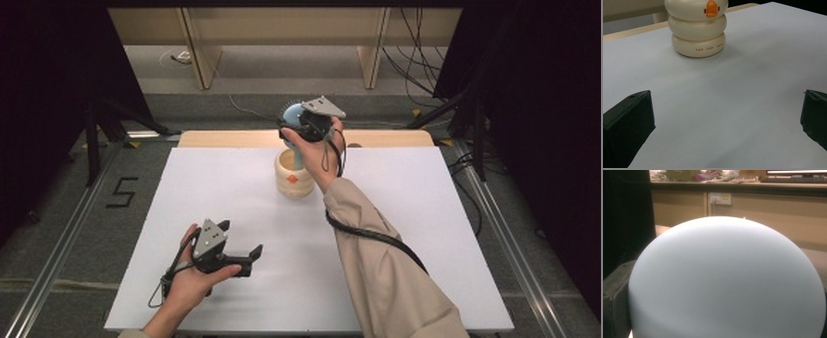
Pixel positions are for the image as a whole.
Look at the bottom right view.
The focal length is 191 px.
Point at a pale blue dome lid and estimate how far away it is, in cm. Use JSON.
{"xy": [727, 293], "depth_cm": 6.3}
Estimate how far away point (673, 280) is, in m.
0.07
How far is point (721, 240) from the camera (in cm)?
6.8
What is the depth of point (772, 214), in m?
1.42
